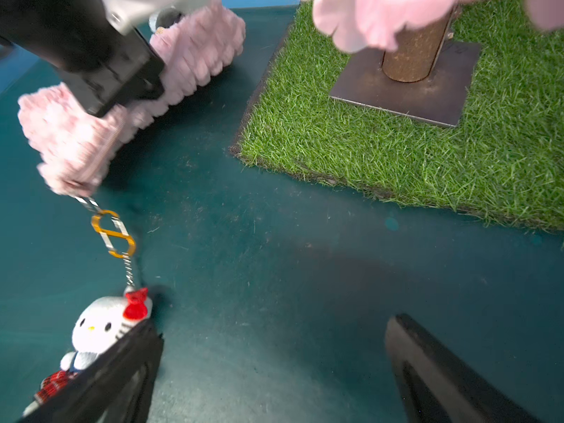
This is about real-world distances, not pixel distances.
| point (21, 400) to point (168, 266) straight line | 6.3 inches |
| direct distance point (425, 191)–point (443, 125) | 3.2 inches |
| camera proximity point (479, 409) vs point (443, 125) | Point (479, 409) |
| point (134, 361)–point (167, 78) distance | 10.9 inches |
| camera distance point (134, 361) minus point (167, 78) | -7.2 inches |
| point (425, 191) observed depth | 9.4 inches |
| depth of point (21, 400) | 8.0 inches |
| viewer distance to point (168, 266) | 9.6 inches |
